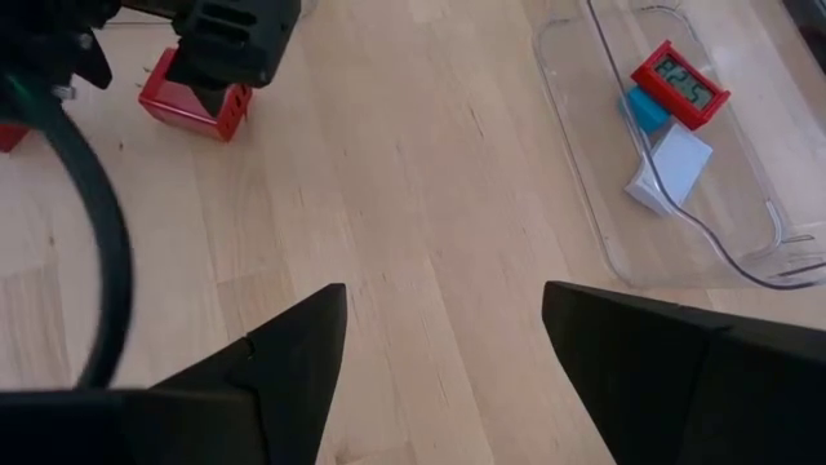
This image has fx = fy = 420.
the red clock located at column 684, row 91 - width:
3 centimeters
the blue block located at column 652, row 116 distance from lens:
32 centimeters
est. length of the red clock located at column 684, row 91:
6 centimeters
